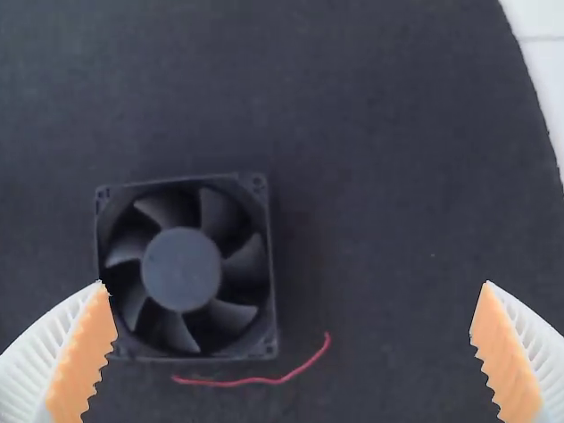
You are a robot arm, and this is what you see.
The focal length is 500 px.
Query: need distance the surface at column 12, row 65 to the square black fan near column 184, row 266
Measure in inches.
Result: 8.2in
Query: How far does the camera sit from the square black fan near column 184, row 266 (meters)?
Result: 0.237m
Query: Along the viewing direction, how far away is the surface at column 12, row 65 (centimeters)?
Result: 29.0cm
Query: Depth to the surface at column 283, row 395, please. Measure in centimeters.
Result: 25.6cm
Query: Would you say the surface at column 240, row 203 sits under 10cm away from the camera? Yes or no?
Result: No
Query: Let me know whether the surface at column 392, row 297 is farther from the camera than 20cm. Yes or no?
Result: Yes
